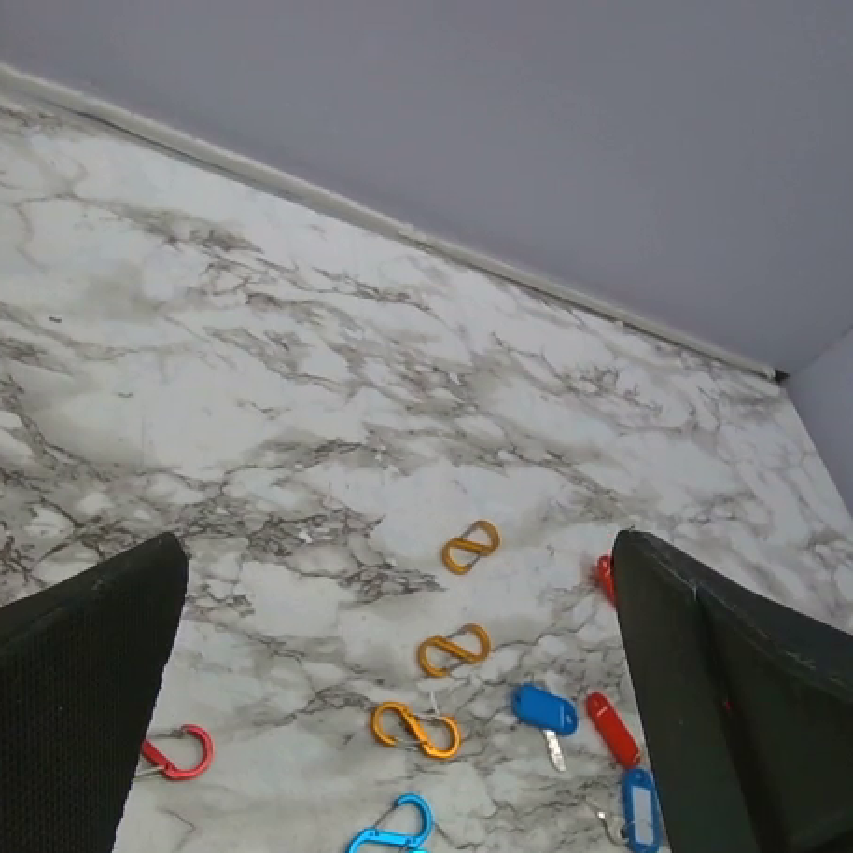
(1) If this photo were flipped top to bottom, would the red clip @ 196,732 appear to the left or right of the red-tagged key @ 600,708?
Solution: Left.
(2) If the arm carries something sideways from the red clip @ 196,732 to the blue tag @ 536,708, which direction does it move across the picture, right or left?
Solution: Right.
